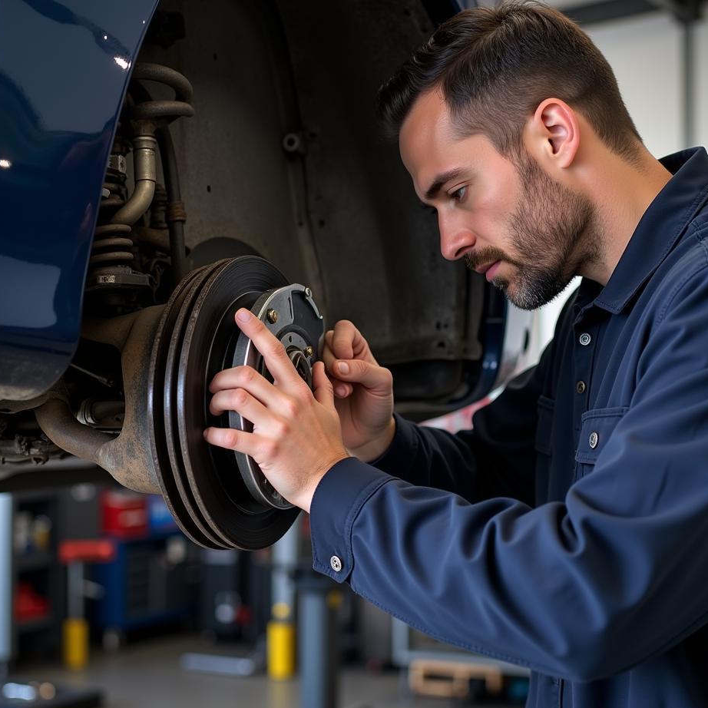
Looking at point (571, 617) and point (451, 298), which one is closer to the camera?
point (571, 617)

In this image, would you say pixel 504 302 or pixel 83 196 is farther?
pixel 504 302

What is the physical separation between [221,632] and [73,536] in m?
1.13

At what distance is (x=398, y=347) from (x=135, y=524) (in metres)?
4.44

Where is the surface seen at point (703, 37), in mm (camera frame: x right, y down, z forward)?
(1967, -1782, 5474)

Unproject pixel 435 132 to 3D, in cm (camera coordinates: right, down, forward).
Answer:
(10, -26, 114)

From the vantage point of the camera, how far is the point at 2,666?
4938 mm

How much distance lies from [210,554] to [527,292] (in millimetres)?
5155

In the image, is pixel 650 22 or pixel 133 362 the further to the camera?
pixel 650 22

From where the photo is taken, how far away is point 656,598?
83 cm

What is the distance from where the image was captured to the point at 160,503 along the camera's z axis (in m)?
6.04

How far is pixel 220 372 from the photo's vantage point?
0.99m

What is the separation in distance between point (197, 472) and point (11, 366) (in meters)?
0.25

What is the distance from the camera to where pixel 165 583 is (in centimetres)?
601

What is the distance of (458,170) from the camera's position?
1108 millimetres

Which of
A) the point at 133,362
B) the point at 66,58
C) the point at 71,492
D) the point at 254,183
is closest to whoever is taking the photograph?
the point at 66,58

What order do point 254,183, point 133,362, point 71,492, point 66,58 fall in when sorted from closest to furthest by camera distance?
point 66,58, point 133,362, point 254,183, point 71,492

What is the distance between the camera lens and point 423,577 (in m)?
0.87

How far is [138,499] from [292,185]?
14.9 ft

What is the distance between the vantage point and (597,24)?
5709 millimetres

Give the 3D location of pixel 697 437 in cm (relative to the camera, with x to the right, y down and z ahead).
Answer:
(30, 7, 84)

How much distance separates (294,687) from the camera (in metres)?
4.99

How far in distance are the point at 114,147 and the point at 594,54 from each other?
22.6 inches
